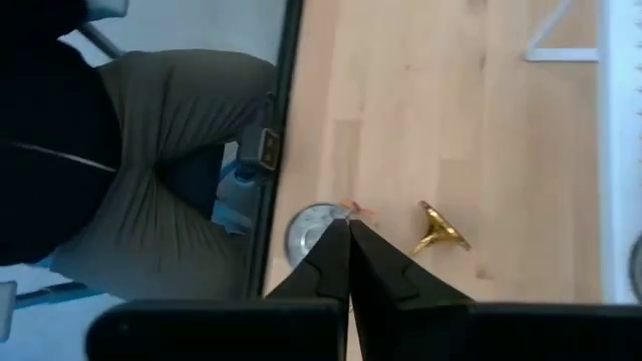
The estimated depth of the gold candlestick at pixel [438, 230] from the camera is 319 millimetres.
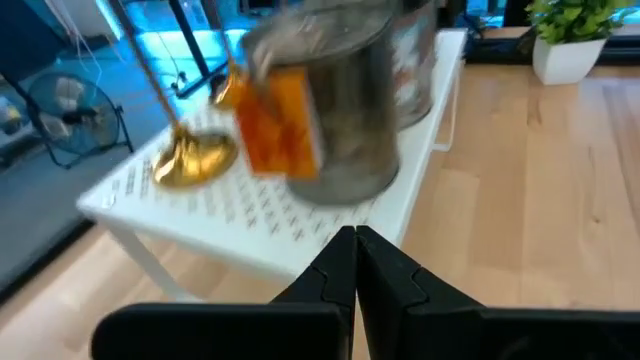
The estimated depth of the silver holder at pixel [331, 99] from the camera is 141 millimetres.
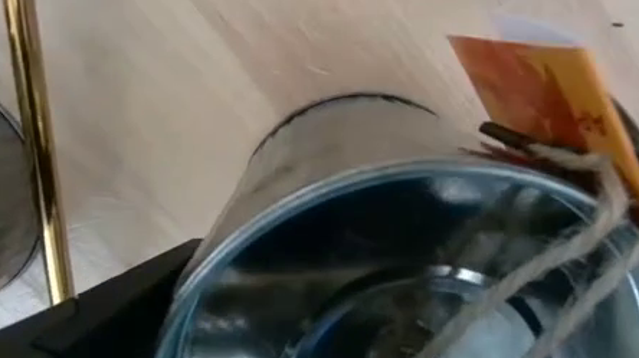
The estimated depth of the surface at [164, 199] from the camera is 142 millimetres.
